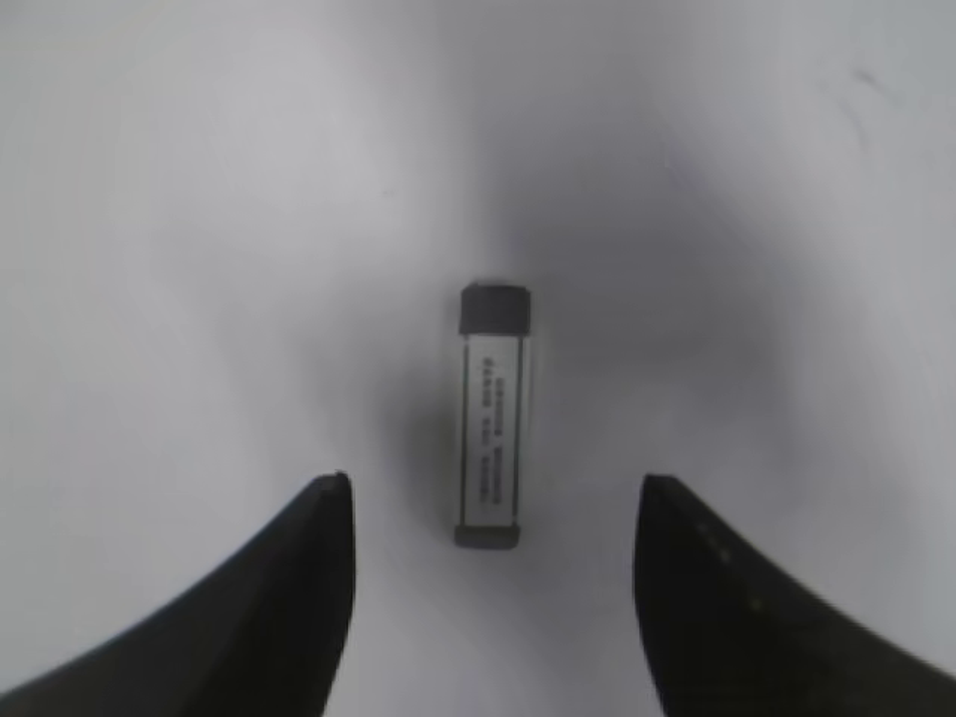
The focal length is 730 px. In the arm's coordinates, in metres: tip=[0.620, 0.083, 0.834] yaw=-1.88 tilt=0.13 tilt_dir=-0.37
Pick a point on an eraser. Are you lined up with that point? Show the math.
Eraser: at (496, 411)
Spot straight below the gripper: (490, 441)
Error right in the picture ≈ 0.001 m
Error up in the picture ≈ 0.007 m
Picture right, in the arm's axes = (cos(yaw), sin(yaw)) = (cos(-1.88), sin(-1.88)) = (-0.304, -0.953)
Picture up, in the arm's axes = (-sin(yaw), cos(yaw)) = (0.953, -0.304)
Move = error right · picture right + error up · picture up = 0.001 · (-0.304, -0.953) + 0.007 · (0.953, -0.304) = (0.006, -0.003) m
Goal = tip + move = (0.620, 0.083) + (0.006, -0.003) = (0.626, 0.080) m
Distance to move = √(0.006² + (-0.003)²) = 0.007 m
Lined up (within 0.02 m)? 0.007 < 0.02, so yes
